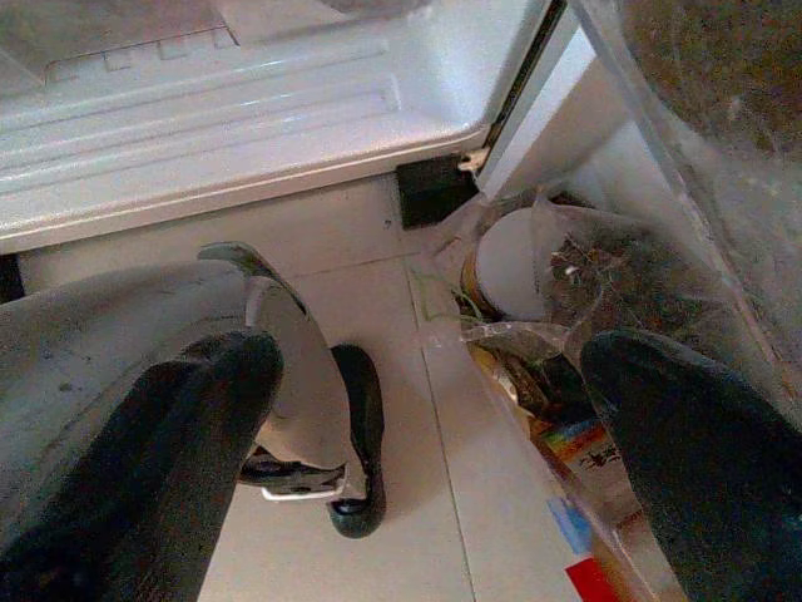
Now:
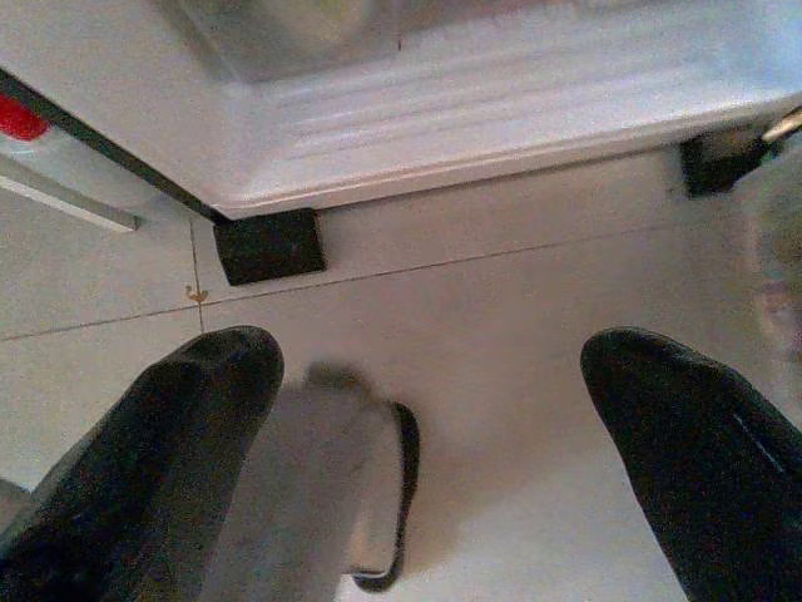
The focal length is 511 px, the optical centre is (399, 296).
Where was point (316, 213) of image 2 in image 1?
[17, 256]
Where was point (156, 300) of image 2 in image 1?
out of view
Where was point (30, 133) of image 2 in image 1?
out of view
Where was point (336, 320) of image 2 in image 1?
hidden
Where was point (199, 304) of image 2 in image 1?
out of view
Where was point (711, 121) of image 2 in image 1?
[405, 154]
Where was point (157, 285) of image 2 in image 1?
out of view
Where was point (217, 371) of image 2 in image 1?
on the gripper
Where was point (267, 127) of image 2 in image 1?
out of view
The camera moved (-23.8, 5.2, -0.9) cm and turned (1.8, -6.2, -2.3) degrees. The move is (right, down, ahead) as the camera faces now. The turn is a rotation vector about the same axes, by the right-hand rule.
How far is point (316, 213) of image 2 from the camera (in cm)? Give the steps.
Match in image 1: (17, 256)
Lens distortion: small
With the camera's turn undone = (17, 256) rotated by (-1.8, 6.2, 2.3) degrees = (99, 261)
Shift in x = 99 - 316 = -217 px
Pixels from centre = 99 - 399 = -300 px
Depth = (focal length · move right - pixels from centre · move ahead) / shift = (511 · (-23.8) - (-300) · (-0.9)) / (-217) = (-12161.8 - 270) / (-217) = -12431.8 / (-217) = 57.3 cm
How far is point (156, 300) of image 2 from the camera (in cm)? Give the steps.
Match in image 1: out of view, so can't triangulate
Depth by eye ≈ 59.7 cm
